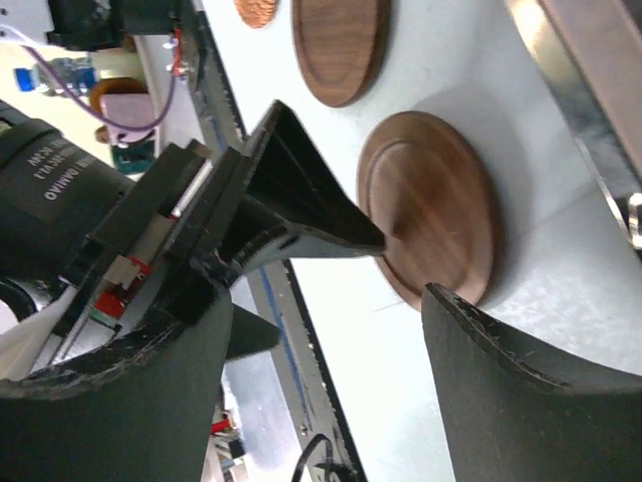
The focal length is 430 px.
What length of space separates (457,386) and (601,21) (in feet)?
0.325

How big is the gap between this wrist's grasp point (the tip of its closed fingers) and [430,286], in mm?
35

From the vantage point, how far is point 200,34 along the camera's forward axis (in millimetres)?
452

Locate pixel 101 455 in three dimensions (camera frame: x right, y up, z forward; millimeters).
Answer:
(-33, -33, 65)

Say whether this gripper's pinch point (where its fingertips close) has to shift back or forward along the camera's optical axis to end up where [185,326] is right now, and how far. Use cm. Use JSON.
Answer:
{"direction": "back", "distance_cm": 4.6}

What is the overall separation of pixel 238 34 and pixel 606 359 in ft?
1.136

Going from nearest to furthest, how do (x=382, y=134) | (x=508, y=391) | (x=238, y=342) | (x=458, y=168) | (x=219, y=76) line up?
(x=508, y=391) → (x=458, y=168) → (x=382, y=134) → (x=238, y=342) → (x=219, y=76)

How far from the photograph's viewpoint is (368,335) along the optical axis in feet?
0.871

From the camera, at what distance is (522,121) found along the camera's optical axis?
13.9 centimetres

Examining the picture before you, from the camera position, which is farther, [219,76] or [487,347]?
[219,76]

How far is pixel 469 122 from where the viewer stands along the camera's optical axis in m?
0.158

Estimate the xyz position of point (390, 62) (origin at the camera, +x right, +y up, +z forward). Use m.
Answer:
(0.031, 0.079, 0.191)

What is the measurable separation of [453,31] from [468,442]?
136 millimetres

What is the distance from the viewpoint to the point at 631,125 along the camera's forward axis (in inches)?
4.05

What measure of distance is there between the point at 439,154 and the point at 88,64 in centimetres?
82.1

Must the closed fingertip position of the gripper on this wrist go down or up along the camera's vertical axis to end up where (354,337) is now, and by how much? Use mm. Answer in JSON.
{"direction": "down", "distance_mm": 46}

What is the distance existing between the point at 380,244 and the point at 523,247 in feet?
0.194

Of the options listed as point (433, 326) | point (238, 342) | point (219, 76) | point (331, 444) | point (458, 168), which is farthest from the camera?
point (219, 76)

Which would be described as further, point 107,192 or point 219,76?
point 219,76

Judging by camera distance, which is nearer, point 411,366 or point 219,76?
point 411,366

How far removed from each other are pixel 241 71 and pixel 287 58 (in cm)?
10.1

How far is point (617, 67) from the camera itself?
0.105m

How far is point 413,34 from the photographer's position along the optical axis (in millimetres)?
174

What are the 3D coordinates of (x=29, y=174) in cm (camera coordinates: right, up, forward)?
(-8.8, 2.0, 13.0)

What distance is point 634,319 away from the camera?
0.120 metres

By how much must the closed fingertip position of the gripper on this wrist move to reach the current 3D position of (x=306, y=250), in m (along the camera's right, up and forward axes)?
(-0.007, 0.014, 0.001)

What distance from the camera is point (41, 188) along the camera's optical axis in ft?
0.427
